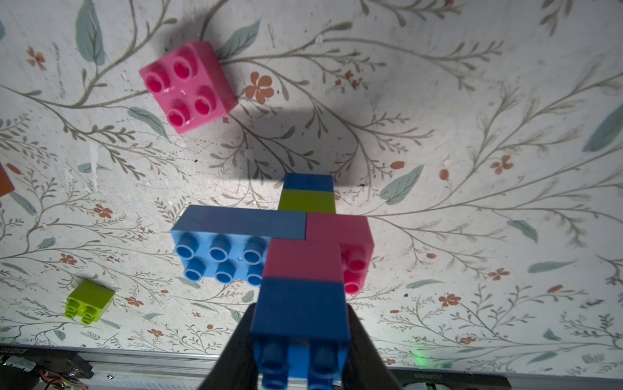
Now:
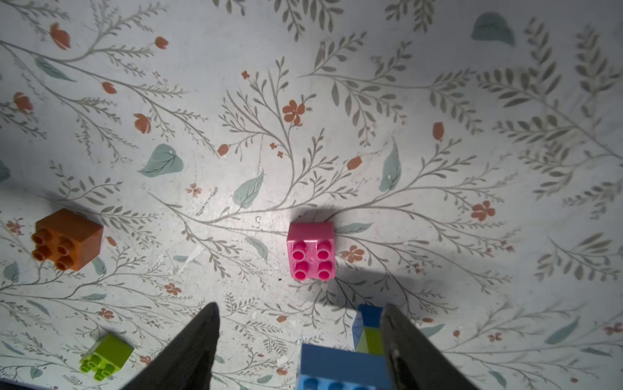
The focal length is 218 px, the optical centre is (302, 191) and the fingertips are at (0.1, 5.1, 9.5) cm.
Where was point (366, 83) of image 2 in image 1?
out of view
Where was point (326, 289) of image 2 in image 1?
[253, 157]
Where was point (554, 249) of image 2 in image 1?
out of view
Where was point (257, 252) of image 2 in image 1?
[152, 128]
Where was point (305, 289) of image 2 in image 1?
[231, 166]
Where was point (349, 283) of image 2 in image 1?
[275, 139]
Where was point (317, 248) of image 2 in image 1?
[171, 61]
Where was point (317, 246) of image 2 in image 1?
[170, 60]
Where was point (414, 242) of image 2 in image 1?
[330, 33]
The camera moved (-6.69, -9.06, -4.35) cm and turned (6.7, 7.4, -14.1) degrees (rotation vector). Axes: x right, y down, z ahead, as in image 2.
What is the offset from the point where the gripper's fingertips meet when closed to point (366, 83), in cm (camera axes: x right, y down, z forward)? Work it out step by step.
Same point in image 1: out of view, so can't triangulate
Estimated depth ~ 12.0 cm
Right of the camera ~ 3.5 cm
Down from the camera ~ -5.5 cm
From the fingertips = (right, down, depth) - fingertips = (3.5, -5.5, 12.0) - (0.1, 5.1, 9.5) = (3.4, -10.6, 2.5) cm
If I closed now, would that point be between the fingertips? no
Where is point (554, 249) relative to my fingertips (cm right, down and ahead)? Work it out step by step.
Same point in image 1: out of view, so can't triangulate
Estimated depth ~ 15.4 cm
Right of the camera ~ 17.9 cm
Down from the camera ~ 3.9 cm
From the fingertips = (right, down, depth) - fingertips = (17.9, 3.9, 15.4) - (0.1, 5.1, 9.5) = (17.8, -1.2, 5.9) cm
If I closed now, would that point be between the fingertips? no
